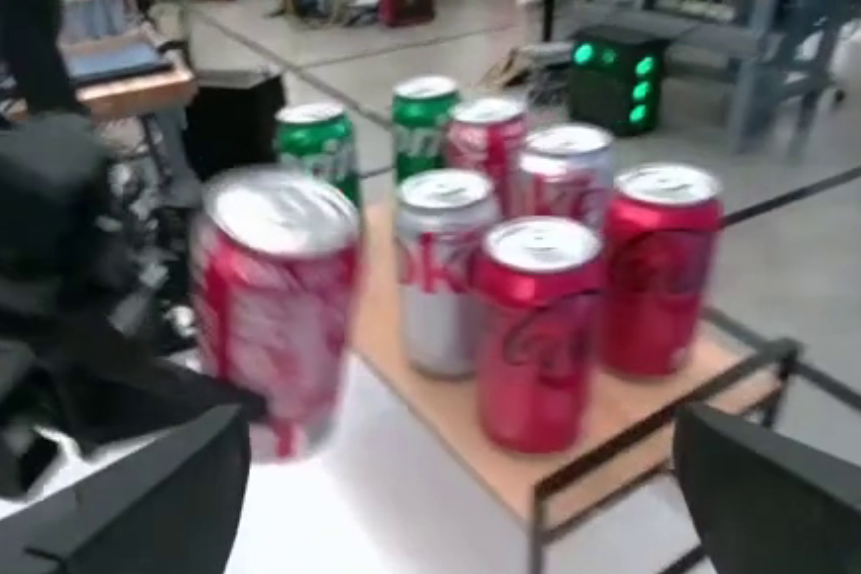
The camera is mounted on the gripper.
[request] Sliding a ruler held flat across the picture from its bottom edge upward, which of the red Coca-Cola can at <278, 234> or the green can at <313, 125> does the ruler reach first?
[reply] The red Coca-Cola can.
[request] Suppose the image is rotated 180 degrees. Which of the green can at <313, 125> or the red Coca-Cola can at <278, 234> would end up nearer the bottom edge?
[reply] The green can.
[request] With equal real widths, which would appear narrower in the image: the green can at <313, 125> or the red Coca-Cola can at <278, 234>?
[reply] The green can.
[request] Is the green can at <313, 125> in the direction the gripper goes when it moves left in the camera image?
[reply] Yes.
